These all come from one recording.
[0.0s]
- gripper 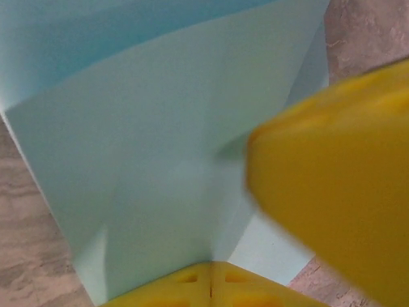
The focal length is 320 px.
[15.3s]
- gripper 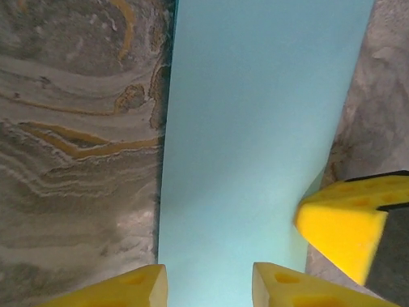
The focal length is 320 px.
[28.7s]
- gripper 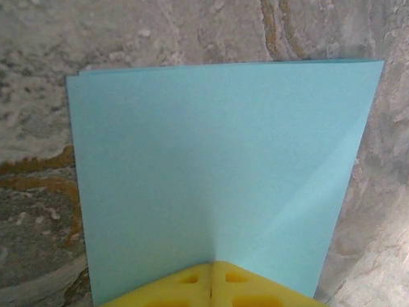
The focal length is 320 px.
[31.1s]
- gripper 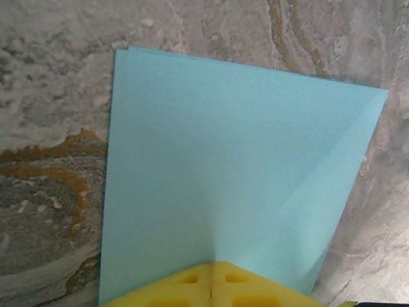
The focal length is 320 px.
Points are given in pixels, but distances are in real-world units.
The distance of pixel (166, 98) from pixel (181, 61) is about 0.008 m.
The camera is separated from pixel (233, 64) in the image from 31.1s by 0.069 m.
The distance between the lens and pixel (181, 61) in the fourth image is 0.061 m.
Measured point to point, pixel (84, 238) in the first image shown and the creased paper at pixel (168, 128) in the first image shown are 0.031 m apart.
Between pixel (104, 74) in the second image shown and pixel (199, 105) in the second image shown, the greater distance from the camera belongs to pixel (199, 105) in the second image shown.
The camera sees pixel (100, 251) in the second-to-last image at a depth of 0.065 m.
